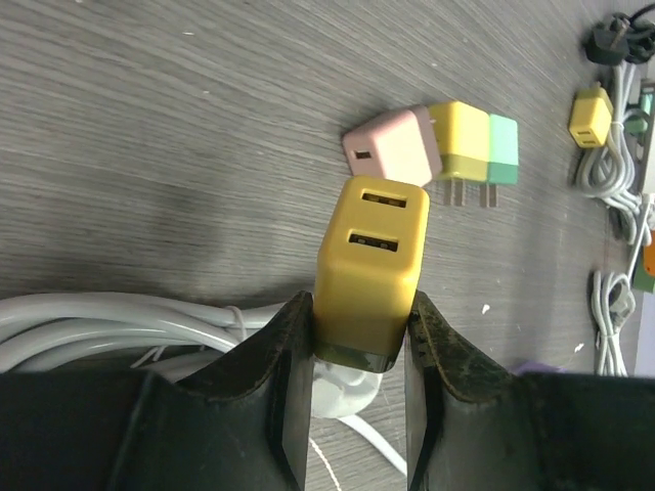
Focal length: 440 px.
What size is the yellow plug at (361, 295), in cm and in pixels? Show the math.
True size ≈ 5.5 cm
Edge pixels: (345, 365), (389, 181)
Apparent size = √((389 − 345)² + (365 − 181)²) = 189 px
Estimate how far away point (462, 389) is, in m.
0.069
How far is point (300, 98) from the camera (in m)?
0.208
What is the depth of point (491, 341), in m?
0.357
